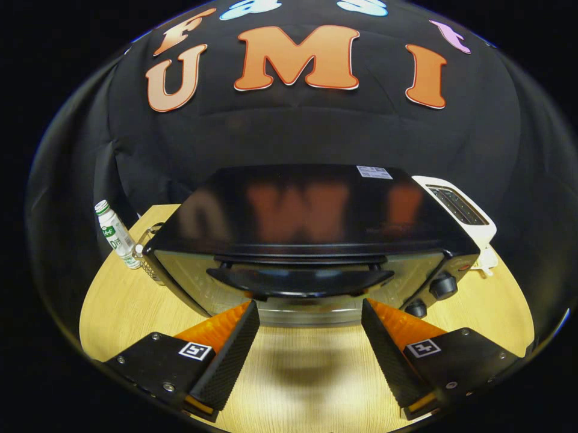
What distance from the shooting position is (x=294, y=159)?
0.56 meters

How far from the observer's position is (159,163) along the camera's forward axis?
59.8cm

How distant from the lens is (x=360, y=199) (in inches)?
7.49

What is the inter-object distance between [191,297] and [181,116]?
0.60 meters

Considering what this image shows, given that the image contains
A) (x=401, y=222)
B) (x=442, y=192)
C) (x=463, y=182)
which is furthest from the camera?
(x=463, y=182)

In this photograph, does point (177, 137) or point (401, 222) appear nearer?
point (401, 222)

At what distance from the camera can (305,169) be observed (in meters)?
0.27

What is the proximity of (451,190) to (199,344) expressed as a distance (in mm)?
461

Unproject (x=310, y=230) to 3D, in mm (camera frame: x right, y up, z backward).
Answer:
(17, -12, -153)

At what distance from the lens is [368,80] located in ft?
1.25

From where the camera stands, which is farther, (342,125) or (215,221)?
(342,125)

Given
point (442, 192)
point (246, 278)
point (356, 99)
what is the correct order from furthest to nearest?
point (356, 99)
point (442, 192)
point (246, 278)

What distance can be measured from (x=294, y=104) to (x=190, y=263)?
1.660ft

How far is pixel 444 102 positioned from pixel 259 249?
69.8 cm

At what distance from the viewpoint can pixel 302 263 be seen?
0.13m

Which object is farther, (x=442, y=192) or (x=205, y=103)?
(x=205, y=103)

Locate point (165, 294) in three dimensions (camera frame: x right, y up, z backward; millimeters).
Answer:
(-252, -174, -309)

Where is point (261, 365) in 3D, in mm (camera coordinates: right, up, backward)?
(-46, -237, -197)

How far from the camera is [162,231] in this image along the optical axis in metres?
0.16

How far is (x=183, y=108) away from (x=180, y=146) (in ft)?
0.50

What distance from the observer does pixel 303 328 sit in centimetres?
24.8

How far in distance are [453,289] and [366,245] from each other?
4.86 inches

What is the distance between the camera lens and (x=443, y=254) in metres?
0.12
